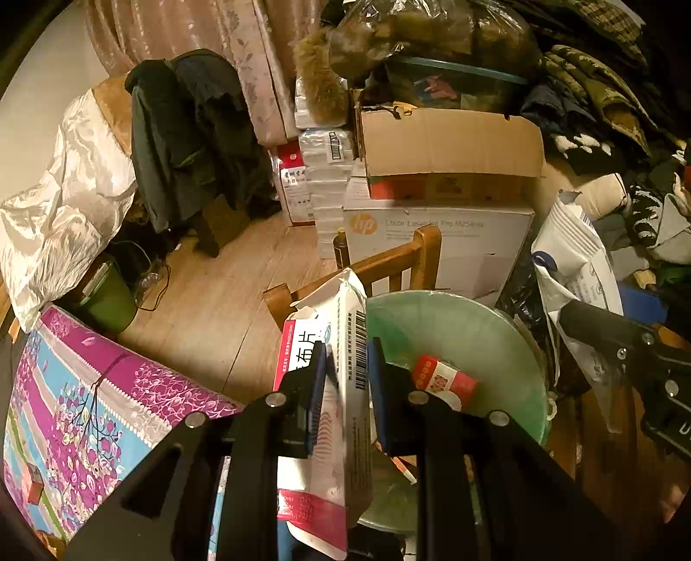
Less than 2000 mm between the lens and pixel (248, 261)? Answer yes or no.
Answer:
Yes.
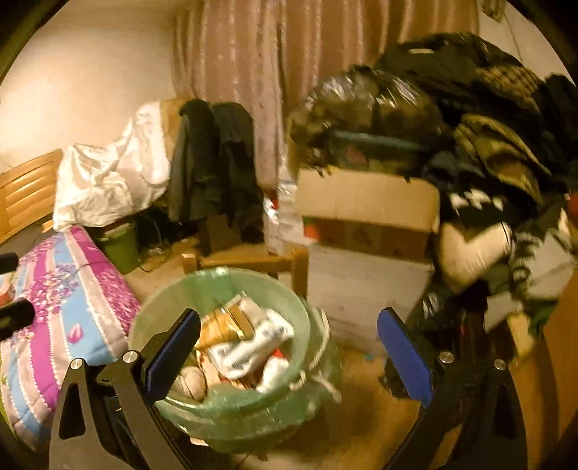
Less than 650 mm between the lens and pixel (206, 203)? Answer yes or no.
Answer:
No.
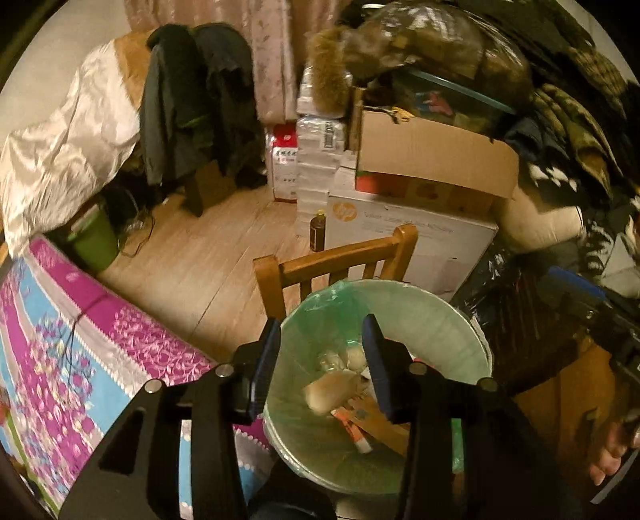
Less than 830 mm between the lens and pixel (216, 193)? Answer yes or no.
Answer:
No.
